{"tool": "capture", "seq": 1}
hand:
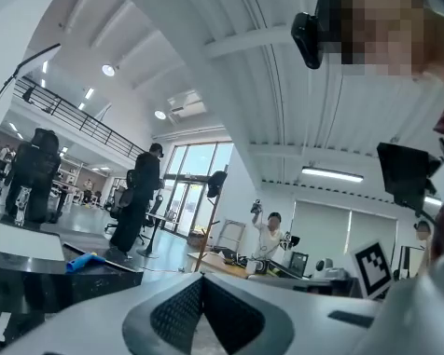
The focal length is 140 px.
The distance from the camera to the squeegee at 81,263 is 0.26m.
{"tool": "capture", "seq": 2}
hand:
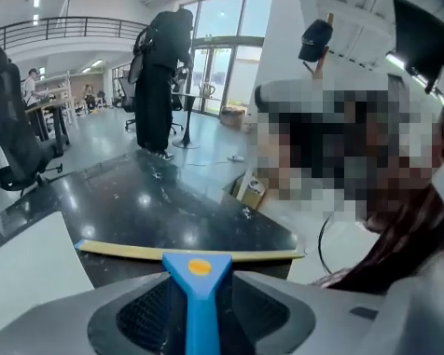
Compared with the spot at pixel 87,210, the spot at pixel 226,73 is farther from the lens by 3.85m.
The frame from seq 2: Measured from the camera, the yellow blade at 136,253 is 0.14m away.
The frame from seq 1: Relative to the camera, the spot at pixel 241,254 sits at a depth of 3.69m.
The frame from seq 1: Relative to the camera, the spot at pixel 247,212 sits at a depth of 4.27m.
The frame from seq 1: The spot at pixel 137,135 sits 6.40m from the camera.
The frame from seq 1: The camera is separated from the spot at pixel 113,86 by 4.76m.
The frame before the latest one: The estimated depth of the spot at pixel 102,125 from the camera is 4.64m.
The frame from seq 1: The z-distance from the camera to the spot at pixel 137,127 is 6.40m.
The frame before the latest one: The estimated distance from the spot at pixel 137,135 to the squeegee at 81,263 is 7.63m.
